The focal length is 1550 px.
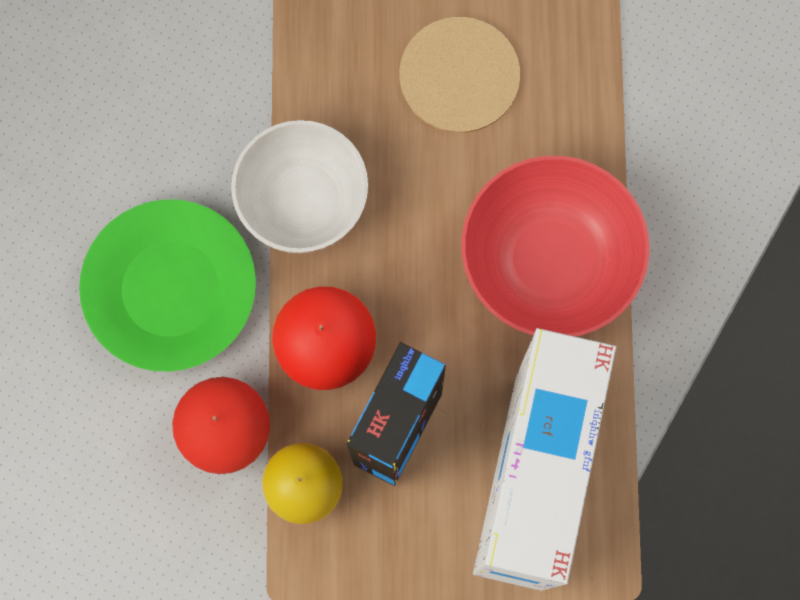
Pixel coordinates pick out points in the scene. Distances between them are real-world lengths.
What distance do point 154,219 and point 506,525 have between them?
0.430 m

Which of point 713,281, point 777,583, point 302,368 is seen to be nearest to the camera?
point 302,368

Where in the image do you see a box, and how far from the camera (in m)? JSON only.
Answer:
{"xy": [545, 461], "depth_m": 1.034}

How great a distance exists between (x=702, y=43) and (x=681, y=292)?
218 mm

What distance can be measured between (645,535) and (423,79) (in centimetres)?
101.2

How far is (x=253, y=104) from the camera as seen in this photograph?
1.313 m

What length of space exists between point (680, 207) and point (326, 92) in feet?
1.024

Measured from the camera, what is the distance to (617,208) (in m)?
1.261

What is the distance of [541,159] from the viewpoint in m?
1.251

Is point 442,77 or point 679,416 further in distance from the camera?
point 679,416

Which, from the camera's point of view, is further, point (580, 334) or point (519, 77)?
point (519, 77)

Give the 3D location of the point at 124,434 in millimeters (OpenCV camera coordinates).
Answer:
(-223, 109, 1257)

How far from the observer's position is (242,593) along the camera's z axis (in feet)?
4.036

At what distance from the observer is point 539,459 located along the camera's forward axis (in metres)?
1.035

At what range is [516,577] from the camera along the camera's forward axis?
110.0 centimetres

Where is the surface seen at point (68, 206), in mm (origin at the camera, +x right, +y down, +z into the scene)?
(-277, -78, 1296)

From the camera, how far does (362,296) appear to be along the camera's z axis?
4.187 feet

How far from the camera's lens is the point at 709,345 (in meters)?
1.268
